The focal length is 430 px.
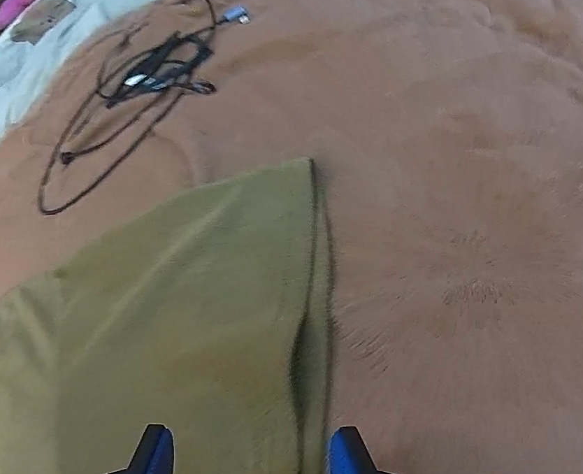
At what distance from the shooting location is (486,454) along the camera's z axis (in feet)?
0.50

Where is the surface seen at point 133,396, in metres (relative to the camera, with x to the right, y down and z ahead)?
(-0.085, 0.085, 0.221)

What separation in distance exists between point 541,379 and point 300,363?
109mm

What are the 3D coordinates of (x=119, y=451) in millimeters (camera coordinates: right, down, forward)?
(-91, 111, 205)

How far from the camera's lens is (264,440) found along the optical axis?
0.18m

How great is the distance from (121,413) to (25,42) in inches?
49.62

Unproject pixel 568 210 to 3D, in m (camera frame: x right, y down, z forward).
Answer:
(0.141, -0.020, 0.198)

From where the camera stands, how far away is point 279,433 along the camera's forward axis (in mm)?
181

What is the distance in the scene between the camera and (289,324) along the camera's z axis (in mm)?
209

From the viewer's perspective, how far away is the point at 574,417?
0.14 m

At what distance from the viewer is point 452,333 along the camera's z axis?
0.624 feet

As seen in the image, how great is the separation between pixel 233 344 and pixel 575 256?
17.4 cm

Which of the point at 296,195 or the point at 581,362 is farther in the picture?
the point at 296,195

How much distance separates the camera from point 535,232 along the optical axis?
0.20 metres

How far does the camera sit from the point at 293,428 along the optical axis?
179 millimetres

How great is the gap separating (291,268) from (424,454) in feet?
0.37

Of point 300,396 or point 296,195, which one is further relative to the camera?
point 296,195

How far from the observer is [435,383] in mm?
180

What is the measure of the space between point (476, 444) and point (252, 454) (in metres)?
0.10

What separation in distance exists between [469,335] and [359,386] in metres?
0.06
